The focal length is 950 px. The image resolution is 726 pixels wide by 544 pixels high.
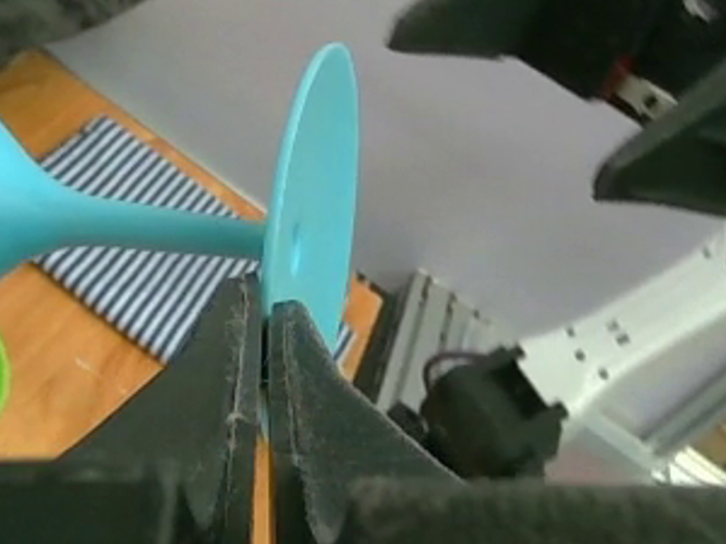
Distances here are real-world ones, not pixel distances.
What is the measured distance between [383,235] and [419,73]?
0.17 meters

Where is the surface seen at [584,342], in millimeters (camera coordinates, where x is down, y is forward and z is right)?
(44, 630, 140)

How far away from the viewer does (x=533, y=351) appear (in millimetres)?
631

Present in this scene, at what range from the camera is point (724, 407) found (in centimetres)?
95.6

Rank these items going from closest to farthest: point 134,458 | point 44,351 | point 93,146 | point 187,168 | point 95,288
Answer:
point 134,458 < point 44,351 < point 95,288 < point 93,146 < point 187,168

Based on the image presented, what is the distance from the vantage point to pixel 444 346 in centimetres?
89.6

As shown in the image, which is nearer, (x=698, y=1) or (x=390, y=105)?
(x=698, y=1)

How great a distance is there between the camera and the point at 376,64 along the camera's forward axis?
867 mm

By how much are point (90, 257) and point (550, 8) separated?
1.422 ft

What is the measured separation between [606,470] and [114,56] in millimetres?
616

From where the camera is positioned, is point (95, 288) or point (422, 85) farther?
point (422, 85)

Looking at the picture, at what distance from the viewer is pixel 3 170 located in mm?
173

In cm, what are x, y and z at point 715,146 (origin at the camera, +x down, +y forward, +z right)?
(-3.7, 28.5, 10.2)

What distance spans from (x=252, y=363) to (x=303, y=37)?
794mm

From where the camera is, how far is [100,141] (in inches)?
30.61

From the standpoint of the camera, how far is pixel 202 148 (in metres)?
0.94

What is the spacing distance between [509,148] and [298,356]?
798 millimetres

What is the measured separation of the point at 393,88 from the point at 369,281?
0.20 m

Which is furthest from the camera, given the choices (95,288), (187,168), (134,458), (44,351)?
(187,168)

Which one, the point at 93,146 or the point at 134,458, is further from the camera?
the point at 93,146

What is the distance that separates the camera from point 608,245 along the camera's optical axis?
35.78 inches

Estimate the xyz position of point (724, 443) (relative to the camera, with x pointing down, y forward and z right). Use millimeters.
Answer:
(411, 2431, 871)

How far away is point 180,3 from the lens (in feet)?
2.86
